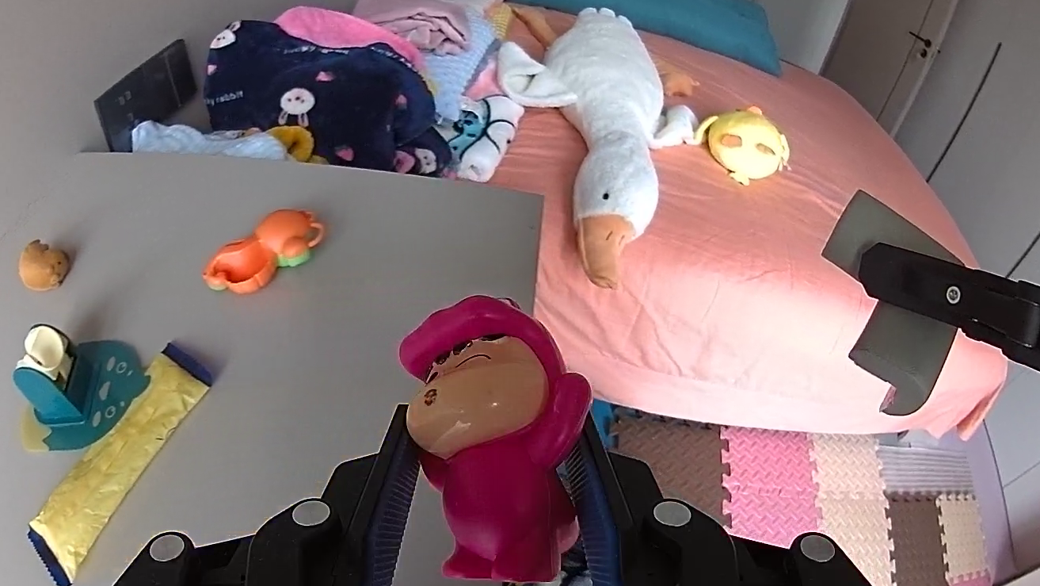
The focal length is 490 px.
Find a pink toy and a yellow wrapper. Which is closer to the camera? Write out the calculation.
Pink toy: at (494, 420), depth ≈ 9.6 cm
Yellow wrapper: at (94, 488), depth ≈ 17.0 cm
Compare the depths: 9.6 < 17.0
Closer: pink toy
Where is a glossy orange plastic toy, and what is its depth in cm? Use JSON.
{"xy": [244, 266], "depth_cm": 26.8}
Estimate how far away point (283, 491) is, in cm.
20.7
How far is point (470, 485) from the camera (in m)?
0.091
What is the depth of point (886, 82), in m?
1.841
